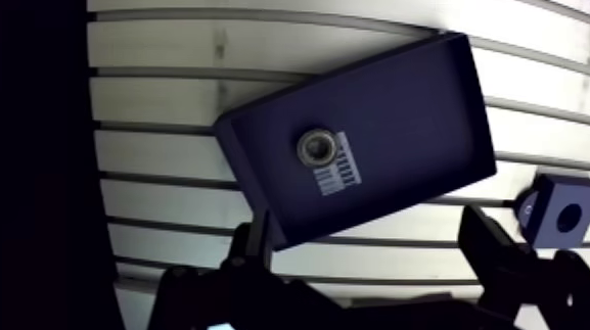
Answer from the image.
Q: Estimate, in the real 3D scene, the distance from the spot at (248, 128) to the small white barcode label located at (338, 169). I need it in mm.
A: 83
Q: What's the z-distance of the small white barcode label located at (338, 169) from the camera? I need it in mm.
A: 334
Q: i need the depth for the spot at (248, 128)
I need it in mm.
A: 321
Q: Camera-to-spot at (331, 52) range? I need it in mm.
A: 302
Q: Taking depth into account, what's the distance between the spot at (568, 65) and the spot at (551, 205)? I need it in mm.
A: 139
